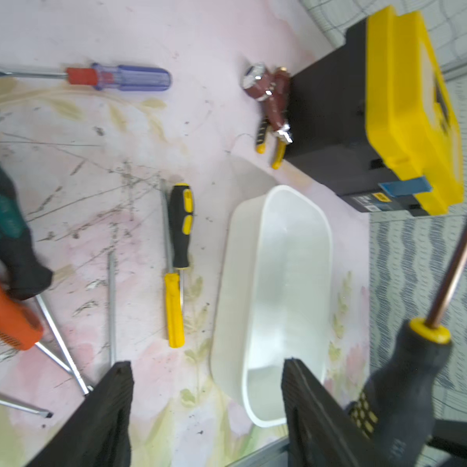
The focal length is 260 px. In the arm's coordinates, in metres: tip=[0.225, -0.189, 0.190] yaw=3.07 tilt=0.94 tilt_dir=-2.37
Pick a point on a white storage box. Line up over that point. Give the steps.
White storage box: pixel (276, 281)
Spot straight below the gripper: (71, 320)
Error right in the picture ≈ 0.279 m
Error up in the picture ≈ 0.027 m
Picture right, in the arm's axes = (cos(yaw), sin(yaw)) = (cos(3.07), sin(3.07)) = (-0.997, 0.072)
Picture up, in the arm's axes = (-sin(yaw), cos(yaw)) = (-0.072, -0.997)
Move = error right × picture right + error up × picture up = 0.279 × (-0.997, 0.072) + 0.027 × (-0.072, -0.997) = (-0.280, -0.007) m
New position = tip + move = (0.225, -0.189) + (-0.280, -0.007) = (-0.055, -0.196) m
Distance to move = √((-0.280)² + (-0.007)²) = 0.280 m
Lined up before moving (within 0.02 m)? 0.280 ≥ 0.02, so no
